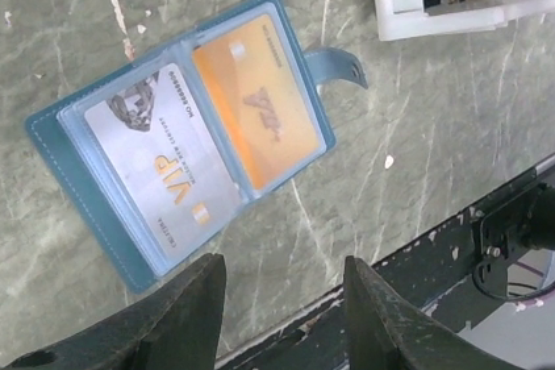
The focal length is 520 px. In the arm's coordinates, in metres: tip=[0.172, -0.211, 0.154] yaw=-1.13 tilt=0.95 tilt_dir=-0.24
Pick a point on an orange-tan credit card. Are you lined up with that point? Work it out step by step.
Orange-tan credit card: at (245, 71)
Spot straight below the gripper: (130, 205)
Offset right in the image ~ 0.071 m
Offset up in the image ~ 0.065 m
Image right, in the arm's axes = (cos(yaw), sin(yaw)) = (cos(-1.13), sin(-1.13)) = (0.427, -0.904)
Image up, in the arm's axes = (-sin(yaw), cos(yaw)) = (0.904, 0.427)
Move = offset right * image right + offset up * image up = 0.071 * (0.427, -0.904) + 0.065 * (0.904, 0.427) = (0.089, -0.036) m
New position = tip + move = (0.172, -0.211) + (0.089, -0.036) = (0.261, -0.247) m
Distance to move = sqrt(0.089**2 + (-0.036)**2) = 0.096 m
Lined up (within 0.02 m)? 0.096 >= 0.02, so no
